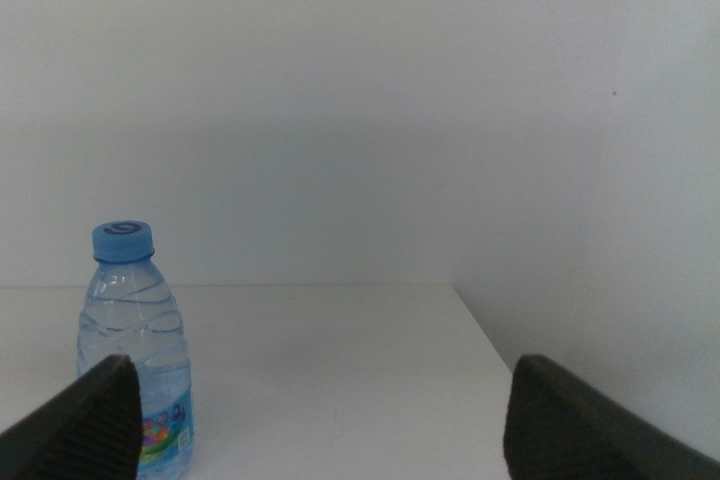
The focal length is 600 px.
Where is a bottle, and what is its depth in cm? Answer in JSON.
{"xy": [131, 326], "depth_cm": 32.4}
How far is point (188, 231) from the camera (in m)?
0.626
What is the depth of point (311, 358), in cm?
51.4
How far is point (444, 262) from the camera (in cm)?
65.2
